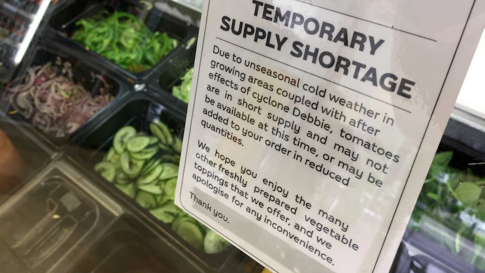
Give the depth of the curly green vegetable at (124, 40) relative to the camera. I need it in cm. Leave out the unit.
75.7
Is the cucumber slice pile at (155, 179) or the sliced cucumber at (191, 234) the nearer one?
sliced cucumber
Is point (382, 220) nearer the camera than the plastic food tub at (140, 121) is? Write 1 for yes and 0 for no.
1
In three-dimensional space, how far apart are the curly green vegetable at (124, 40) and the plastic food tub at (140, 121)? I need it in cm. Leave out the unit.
18.5
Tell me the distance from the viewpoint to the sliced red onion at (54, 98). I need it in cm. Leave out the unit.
73.0
